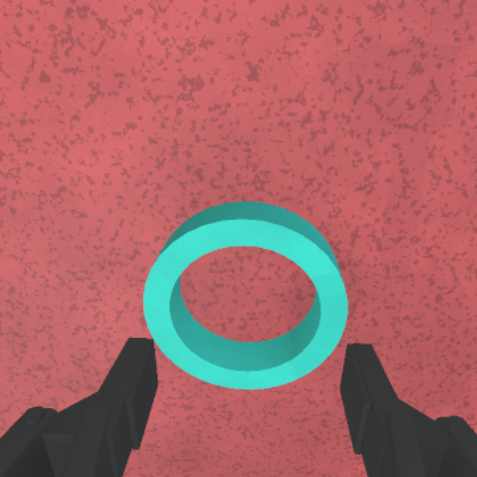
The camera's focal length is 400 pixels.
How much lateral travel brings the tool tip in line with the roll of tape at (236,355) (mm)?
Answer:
10 mm to the left
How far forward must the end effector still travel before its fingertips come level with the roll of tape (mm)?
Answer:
68 mm
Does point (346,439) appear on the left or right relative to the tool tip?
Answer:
Right
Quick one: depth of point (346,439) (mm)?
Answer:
271 mm
